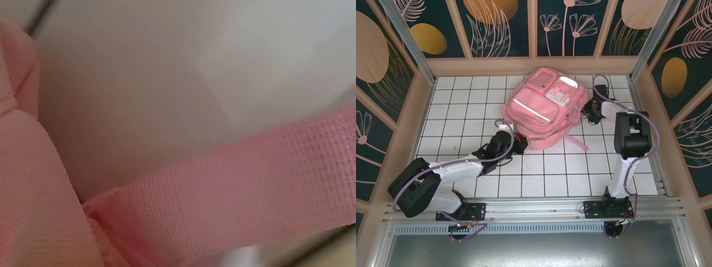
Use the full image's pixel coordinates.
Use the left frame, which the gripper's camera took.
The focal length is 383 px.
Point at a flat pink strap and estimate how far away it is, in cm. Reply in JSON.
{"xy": [317, 179], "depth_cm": 8.5}
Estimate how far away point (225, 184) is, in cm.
9.4
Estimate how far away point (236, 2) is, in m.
0.090
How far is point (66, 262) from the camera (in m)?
0.082
